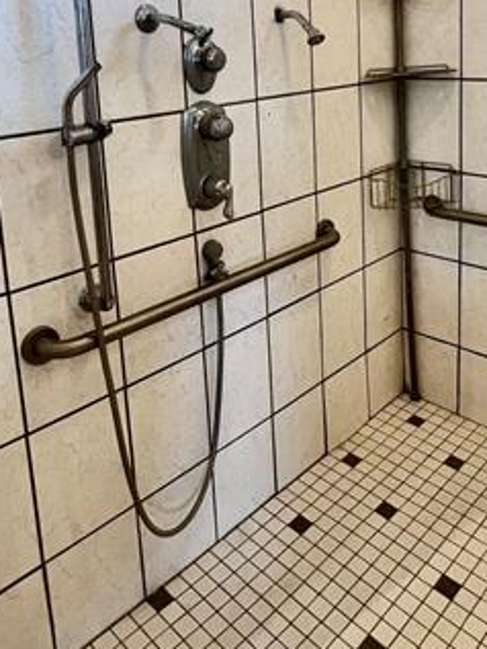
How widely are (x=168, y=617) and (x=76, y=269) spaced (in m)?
0.77

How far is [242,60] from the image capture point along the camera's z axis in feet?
4.24

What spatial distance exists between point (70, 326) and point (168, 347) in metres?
0.25

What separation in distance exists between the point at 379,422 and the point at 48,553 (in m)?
1.03

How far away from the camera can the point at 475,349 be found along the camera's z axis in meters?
1.89

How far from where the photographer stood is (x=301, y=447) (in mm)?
1835

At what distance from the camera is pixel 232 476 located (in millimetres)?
1665

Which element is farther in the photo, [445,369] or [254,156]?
[445,369]

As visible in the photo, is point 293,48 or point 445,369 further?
point 445,369

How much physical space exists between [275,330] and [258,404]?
0.18 meters

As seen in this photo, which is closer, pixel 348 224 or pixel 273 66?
pixel 273 66

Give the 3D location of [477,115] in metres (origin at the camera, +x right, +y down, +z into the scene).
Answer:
(0.63, -0.56, 1.58)

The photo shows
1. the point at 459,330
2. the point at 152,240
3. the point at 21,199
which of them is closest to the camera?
the point at 21,199

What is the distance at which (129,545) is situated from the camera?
1.50 meters

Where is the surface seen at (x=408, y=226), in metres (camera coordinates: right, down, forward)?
(0.51, -0.31, 1.91)

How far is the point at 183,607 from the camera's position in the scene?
1.55 meters

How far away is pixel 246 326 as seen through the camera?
156 centimetres

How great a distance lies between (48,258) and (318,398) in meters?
0.93

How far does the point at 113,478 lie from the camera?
1404mm

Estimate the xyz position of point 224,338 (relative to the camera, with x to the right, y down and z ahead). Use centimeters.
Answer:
(-4, 1, 150)

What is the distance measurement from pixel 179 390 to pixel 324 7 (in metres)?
0.95

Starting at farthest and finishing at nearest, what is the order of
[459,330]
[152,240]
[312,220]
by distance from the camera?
[459,330], [312,220], [152,240]

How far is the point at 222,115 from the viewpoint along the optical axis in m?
1.21
